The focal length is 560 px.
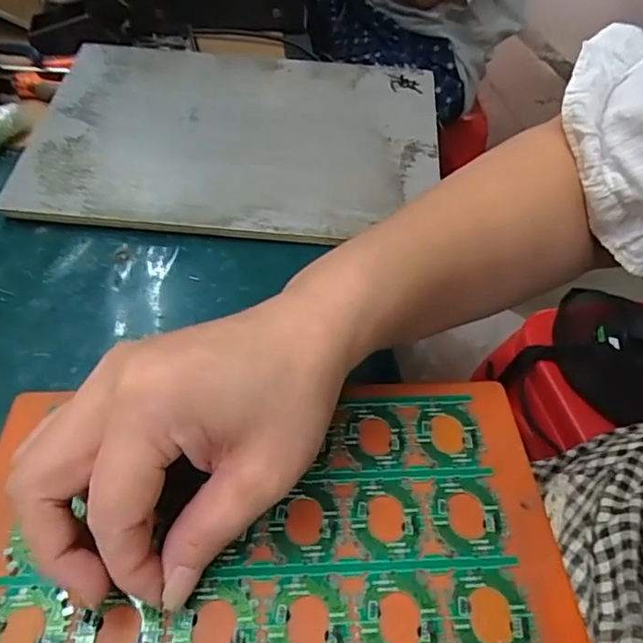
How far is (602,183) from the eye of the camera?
10.93 inches

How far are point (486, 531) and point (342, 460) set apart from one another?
67 millimetres

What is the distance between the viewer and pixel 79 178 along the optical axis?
0.40 metres

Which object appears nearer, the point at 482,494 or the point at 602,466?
the point at 482,494

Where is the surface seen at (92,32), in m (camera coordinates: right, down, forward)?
(-0.213, -0.268, 0.518)

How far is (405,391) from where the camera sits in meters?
0.28

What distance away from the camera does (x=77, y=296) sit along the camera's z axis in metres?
0.34

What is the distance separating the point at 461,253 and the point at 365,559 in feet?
0.46

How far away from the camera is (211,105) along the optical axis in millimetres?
452

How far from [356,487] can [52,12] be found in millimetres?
526

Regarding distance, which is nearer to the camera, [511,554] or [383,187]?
[511,554]

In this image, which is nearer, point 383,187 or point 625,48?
point 625,48

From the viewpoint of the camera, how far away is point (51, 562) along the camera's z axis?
7.14 inches

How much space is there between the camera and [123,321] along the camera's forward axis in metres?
0.33

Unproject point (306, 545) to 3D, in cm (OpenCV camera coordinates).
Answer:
(-0.6, 9.0, 22.4)

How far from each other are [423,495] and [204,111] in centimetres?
34.7

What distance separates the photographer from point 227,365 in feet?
0.60

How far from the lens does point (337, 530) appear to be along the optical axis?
0.749 ft

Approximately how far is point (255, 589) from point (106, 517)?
0.07 metres

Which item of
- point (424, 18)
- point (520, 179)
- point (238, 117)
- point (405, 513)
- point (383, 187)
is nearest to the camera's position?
point (405, 513)

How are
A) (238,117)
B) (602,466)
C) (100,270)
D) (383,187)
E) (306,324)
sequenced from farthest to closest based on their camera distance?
(238,117) > (383,187) > (100,270) > (602,466) > (306,324)

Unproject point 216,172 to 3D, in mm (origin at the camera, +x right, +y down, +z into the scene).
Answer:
(-77, -109, 409)

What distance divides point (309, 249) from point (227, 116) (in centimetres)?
15.0
